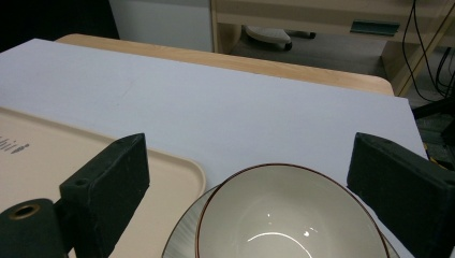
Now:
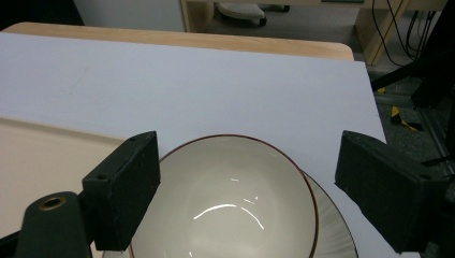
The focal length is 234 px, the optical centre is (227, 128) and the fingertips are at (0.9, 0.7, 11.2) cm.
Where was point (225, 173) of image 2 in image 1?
[277, 200]
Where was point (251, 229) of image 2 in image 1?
out of view
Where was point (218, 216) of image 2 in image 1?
[267, 243]
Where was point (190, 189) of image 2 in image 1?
[242, 214]
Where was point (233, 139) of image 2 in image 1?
[284, 168]
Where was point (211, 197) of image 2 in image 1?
[261, 223]
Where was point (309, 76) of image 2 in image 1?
[350, 108]
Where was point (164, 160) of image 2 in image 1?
[220, 188]
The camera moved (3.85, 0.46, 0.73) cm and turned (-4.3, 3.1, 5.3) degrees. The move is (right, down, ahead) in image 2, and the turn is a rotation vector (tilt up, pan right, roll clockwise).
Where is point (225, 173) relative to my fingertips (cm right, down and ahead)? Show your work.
Same point in image 1: (277, 200)
Lens distortion: small
Corrected for the turn = (277, 200) rotated by (4.3, -3.1, -5.3) degrees = (269, 176)
Shift in x = 269 - 225 = 44 px
Pixels from centre = 269 - 227 = 42 px
Depth = (focal length * move right - pixels from centre * move ahead) / shift = (234 * 3.85 - 42 * 0.73) / 44 = (900.9 - 30.66) / 44 = 870.24 / 44 = 19.8 cm
Right of the camera = (x - centre x) * depth / focal length = (225 - 227) * 19.8 / 234 = -0.2 cm
Down from the camera = (y - centre y) * depth / focal length = (173 - 128) * 19.8 / 234 = 3.8 cm
Offset = (right, down, depth) - fingertips = (-0.2, 3.8, 19.8) - (0.9, 0.7, 11.2) = (-1.1, 3.1, 8.6) cm
If I closed now, would that point be between the fingertips? no
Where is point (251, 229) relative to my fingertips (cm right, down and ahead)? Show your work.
Same point in image 1: out of view, so can't triangulate
Depth by eye ~ 19.1 cm
Right of the camera = (x - centre x) * depth / focal length = (251 - 227) * 19.1 / 234 = 2.0 cm
Down from the camera = (y - centre y) * depth / focal length = (229 - 128) * 19.1 / 234 = 8.2 cm
Offset = (right, down, depth) - fingertips = (2.0, 8.2, 19.1) - (0.9, 0.7, 11.2) = (1.1, 7.5, 7.9) cm
If I closed now, would that point be between the fingertips? no
